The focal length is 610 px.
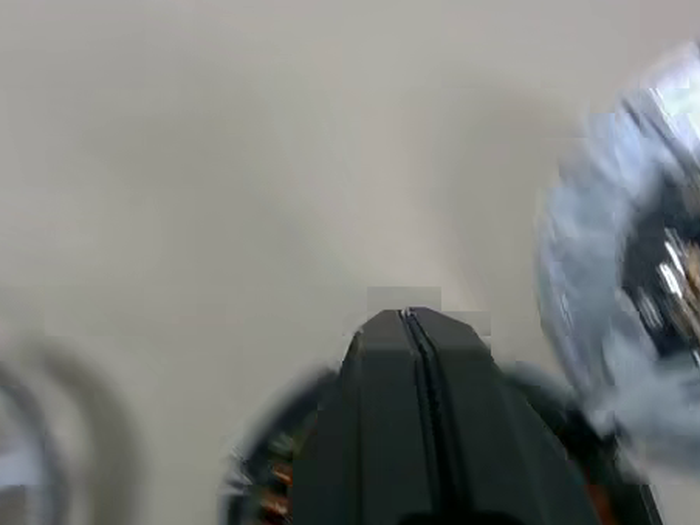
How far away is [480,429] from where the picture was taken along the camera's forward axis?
63mm

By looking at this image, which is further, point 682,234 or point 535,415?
point 682,234

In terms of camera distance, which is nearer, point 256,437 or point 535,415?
point 535,415

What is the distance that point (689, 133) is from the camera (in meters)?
0.114

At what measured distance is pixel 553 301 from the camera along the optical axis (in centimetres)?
12.3

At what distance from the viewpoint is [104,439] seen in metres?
0.125

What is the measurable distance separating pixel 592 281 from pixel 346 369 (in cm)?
6.4

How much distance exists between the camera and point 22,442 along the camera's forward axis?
119 mm

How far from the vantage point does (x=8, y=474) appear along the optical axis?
116mm

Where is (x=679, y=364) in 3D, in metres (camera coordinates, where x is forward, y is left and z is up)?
(0.115, -0.062, -0.019)

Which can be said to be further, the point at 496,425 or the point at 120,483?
the point at 120,483

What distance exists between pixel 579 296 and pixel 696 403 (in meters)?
0.028

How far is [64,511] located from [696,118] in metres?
0.141

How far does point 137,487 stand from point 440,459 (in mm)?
82

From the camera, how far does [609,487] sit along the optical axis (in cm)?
11.6

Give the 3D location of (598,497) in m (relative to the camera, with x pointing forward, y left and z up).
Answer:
(0.115, -0.047, -0.044)

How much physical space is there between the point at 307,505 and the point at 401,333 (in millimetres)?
27

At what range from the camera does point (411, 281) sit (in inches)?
5.75

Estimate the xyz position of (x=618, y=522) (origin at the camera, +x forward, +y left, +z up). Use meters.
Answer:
(0.114, -0.050, -0.048)

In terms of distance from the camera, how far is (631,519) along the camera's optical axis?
114mm
